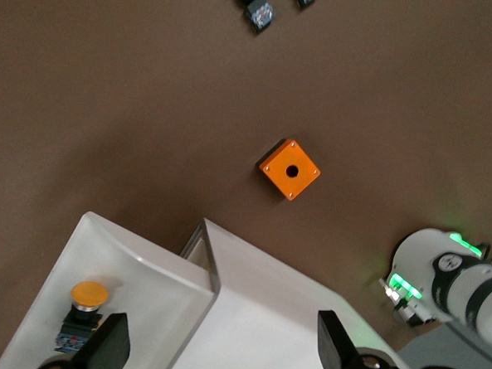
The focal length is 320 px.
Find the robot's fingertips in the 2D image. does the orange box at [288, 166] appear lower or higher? The orange box at [288, 166] is higher in the 2D image.
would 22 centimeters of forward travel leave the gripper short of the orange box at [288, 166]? yes
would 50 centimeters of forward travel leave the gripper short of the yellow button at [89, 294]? no
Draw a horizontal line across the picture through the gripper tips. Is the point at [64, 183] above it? Yes.
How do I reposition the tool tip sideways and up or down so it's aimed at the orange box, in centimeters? About 8.8 centimeters to the right and 7.3 centimeters up.
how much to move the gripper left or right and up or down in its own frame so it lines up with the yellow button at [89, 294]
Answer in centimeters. The in-plane displacement from the gripper axis to the yellow button at [89, 294] amounts to 16.0 centimeters to the left and 6.7 centimeters down.
